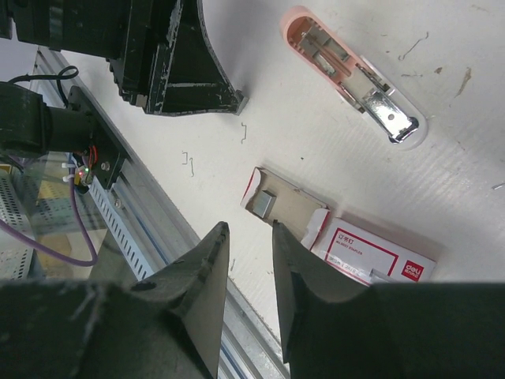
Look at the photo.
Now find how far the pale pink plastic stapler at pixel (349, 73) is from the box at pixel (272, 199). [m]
about 0.112 meters
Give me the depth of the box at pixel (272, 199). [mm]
about 257 millimeters
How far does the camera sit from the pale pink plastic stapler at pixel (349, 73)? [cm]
about 19.8 centimeters
